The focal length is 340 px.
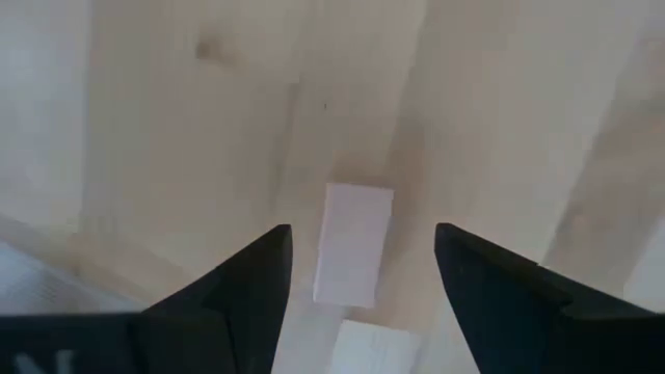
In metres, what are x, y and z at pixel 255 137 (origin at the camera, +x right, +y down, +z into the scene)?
(-0.034, -0.021, 0.148)

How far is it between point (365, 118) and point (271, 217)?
62mm

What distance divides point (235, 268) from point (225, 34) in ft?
0.36

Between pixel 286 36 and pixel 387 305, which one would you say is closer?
pixel 286 36

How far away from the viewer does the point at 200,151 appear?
0.492ft

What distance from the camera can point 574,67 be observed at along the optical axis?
0.14m

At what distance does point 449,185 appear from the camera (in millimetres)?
152

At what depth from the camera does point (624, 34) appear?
0.14 m

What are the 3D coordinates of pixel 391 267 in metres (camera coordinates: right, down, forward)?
(0.028, 0.039, 0.158)

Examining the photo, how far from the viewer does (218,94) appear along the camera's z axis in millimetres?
145

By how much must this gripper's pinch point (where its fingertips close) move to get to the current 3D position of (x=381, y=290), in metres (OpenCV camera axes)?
(0.014, 0.032, 0.051)

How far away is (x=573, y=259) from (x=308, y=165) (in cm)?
13.4

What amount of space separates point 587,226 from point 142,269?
8.36 inches

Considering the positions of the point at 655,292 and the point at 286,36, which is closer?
the point at 286,36

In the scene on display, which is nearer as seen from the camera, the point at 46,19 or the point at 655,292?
the point at 46,19

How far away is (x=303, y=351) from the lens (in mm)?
167

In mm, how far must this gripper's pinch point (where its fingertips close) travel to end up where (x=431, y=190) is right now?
58

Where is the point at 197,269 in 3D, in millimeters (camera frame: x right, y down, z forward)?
(-64, 41, 160)

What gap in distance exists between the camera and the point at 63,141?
0.15m

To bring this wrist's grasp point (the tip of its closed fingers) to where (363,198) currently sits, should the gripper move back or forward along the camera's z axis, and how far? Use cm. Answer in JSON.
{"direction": "forward", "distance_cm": 3.6}

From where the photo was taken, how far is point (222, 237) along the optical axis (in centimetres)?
15.6

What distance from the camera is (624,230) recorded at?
15.6cm

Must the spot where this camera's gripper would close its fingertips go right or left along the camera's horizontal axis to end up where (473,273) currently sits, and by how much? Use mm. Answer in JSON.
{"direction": "right", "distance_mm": 24}

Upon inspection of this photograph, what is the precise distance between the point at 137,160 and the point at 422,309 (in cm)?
15.1

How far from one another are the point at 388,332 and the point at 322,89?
0.12m
